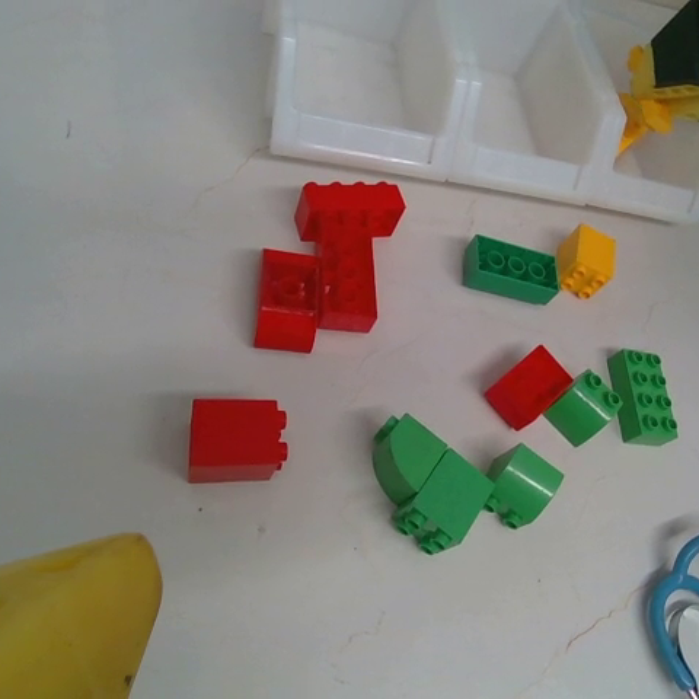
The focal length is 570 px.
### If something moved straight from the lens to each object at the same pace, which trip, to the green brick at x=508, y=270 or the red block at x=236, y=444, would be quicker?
the red block

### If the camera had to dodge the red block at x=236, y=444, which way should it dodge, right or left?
right

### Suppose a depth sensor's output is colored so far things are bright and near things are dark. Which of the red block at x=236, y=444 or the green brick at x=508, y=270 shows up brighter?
the green brick

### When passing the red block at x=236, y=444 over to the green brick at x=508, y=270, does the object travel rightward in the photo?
yes

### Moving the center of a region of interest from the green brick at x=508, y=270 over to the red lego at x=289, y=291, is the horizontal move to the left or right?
left

